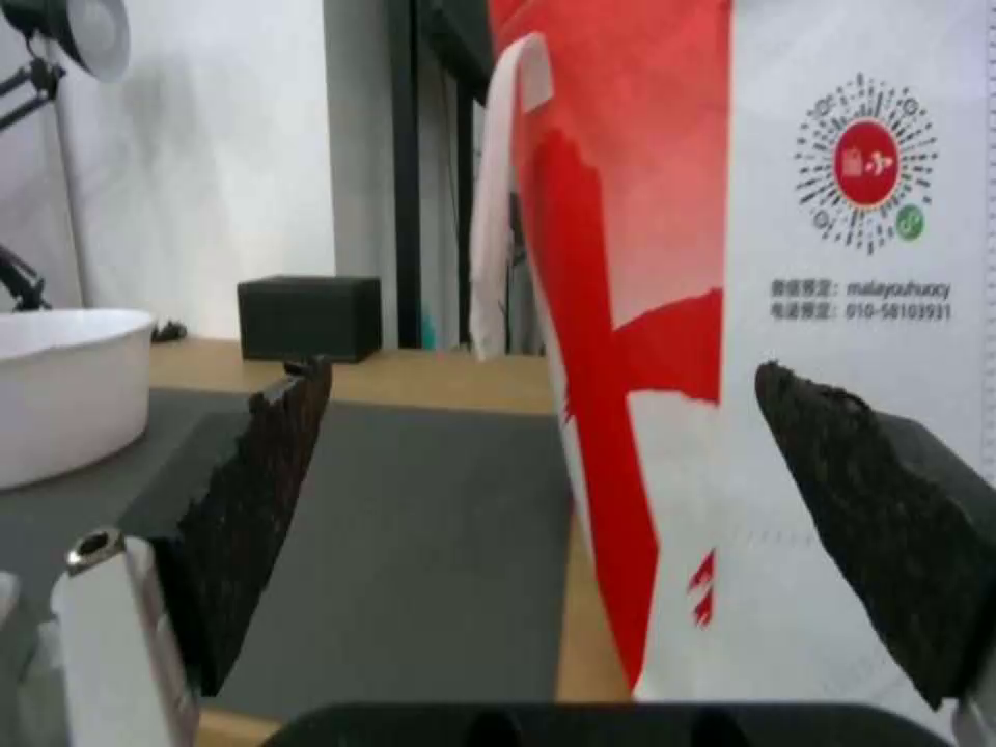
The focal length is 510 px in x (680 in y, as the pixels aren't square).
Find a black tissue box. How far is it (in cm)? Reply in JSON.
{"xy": [292, 317], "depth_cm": 82.4}
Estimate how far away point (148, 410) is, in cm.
61.2
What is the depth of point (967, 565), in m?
0.074
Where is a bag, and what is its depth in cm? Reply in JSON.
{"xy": [752, 177], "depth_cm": 18.0}
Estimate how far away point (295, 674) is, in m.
0.289
